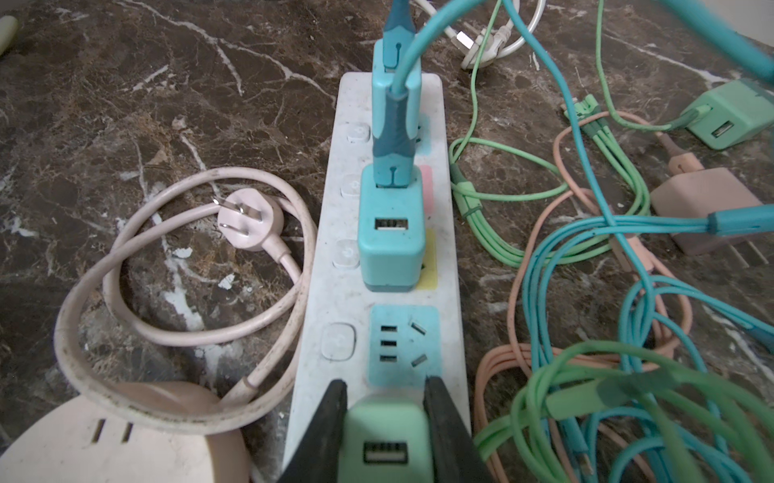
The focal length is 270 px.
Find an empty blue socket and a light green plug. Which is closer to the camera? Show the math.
Empty blue socket: at (404, 345), depth: about 12.7 cm
Light green plug: at (387, 435), depth: about 7.5 cm
Compare the depths: 7.5 < 12.7
Answer: light green plug
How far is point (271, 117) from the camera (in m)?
0.232
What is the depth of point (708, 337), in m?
0.158
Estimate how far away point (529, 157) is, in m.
0.201
